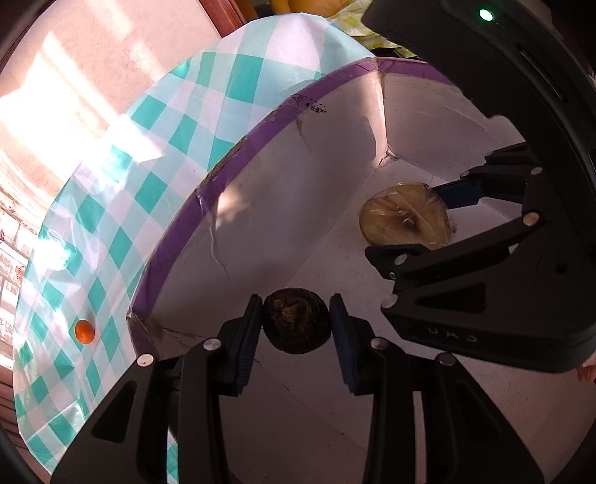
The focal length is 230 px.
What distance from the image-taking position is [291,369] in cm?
16.0

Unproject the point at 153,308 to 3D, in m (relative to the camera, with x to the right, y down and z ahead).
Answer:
(-0.078, 0.034, 0.103)

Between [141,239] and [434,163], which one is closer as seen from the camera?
[434,163]

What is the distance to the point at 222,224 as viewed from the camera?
0.440ft

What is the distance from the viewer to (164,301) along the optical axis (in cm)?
11.0

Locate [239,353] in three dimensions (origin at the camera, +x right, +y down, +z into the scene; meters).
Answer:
(-0.021, 0.039, 0.073)

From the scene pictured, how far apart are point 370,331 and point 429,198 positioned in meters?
0.100

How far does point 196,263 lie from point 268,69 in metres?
0.200

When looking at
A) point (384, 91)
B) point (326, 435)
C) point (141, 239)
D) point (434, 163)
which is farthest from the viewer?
point (141, 239)

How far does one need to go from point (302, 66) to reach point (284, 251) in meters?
0.181

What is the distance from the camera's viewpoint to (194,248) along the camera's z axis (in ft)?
0.404

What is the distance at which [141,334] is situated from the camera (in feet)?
0.298

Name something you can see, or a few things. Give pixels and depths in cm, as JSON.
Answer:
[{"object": "checkered tablecloth", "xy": [111, 208], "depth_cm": 31.6}, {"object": "dark round fruit", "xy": [297, 319], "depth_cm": 10.3}]

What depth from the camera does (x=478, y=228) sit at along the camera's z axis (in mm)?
156

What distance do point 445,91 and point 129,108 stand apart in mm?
473

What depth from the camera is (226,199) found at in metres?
0.130

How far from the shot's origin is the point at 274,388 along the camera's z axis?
14.9cm

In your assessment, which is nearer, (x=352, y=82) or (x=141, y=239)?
(x=352, y=82)
